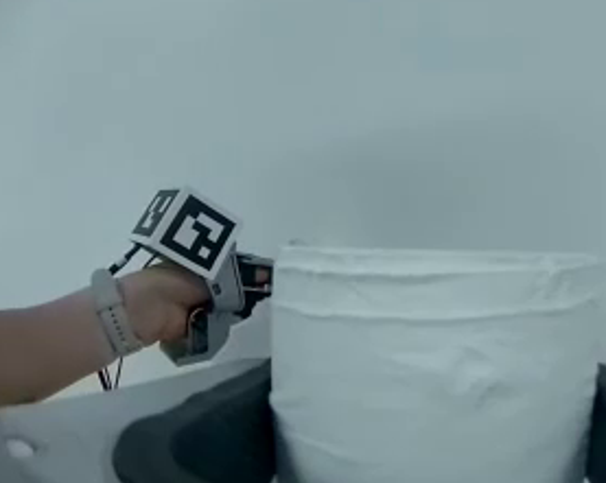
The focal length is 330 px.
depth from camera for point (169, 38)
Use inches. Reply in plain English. The distance between the lens and point (169, 38) is 22.1 inches.
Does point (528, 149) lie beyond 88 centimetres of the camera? No.
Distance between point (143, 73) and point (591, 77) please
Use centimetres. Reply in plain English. Between point (143, 73) and point (591, 77), the distance is 76.7 centimetres.
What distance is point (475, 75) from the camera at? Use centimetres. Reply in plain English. The z-distance from the camera to point (475, 75) is 38.8 centimetres.
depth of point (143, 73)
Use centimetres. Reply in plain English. The depth of point (143, 73) is 58.2 centimetres.
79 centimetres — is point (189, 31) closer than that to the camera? Yes.
